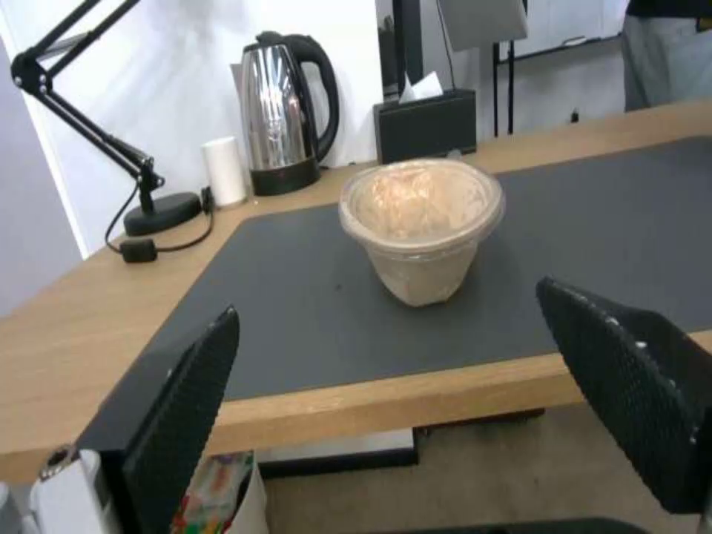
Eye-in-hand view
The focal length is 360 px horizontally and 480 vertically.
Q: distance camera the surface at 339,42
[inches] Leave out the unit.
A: 30.9
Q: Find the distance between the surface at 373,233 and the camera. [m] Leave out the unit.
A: 0.288
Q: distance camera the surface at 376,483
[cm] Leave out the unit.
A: 113.3
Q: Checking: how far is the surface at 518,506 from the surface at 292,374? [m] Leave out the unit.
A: 0.994
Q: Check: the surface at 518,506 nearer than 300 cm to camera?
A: Yes.
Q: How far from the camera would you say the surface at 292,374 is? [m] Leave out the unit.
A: 0.279
